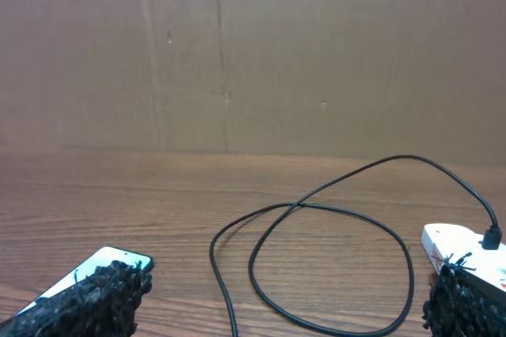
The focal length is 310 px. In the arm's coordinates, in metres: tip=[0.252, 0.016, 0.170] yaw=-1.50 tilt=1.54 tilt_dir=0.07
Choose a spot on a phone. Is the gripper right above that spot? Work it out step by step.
Phone: pixel (108, 254)
Going straight down, the gripper lands: below the image
Gap right in the image ≈ -0.211 m
Gap up in the image ≈ 0.202 m
Image right, in the arm's axes = (cos(yaw), sin(yaw)) = (cos(-1.50), sin(-1.50)) = (0.071, -0.997)
Image up, in the arm's axes = (-sin(yaw), cos(yaw)) = (0.997, 0.071)
Move = gap right · image right + gap up · image up = -0.211 · (0.071, -0.997) + 0.202 · (0.997, 0.071) = (0.186, 0.225) m
Goal = tip + move = (0.252, 0.016) + (0.186, 0.225) = (0.438, 0.241) m
Distance to move = √(0.186² + 0.225²) = 0.292 m
Lined up (within 0.02 m)? 0.292 ≥ 0.02, so no
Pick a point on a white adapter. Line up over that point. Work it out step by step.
White adapter: pixel (449, 240)
Going straight down, the gripper lands: below the image
Gap right in the image ≈ 0.167 m
Gap up in the image ≈ 0.179 m
Image right, in the arm's axes = (cos(yaw), sin(yaw)) = (cos(-1.50), sin(-1.50)) = (0.071, -0.997)
Image up, in the arm's axes = (-sin(yaw), cos(yaw)) = (0.997, 0.071)
Move = gap right · image right + gap up · image up = 0.167 · (0.071, -0.997) + 0.179 · (0.997, 0.071) = (0.190, -0.154) m
Goal = tip + move = (0.252, 0.016) + (0.190, -0.154) = (0.442, -0.138) m
Distance to move = √(0.190² + (-0.154)²) = 0.245 m
Lined up already (within 0.02 m)? 0.245 ≥ 0.02, so no
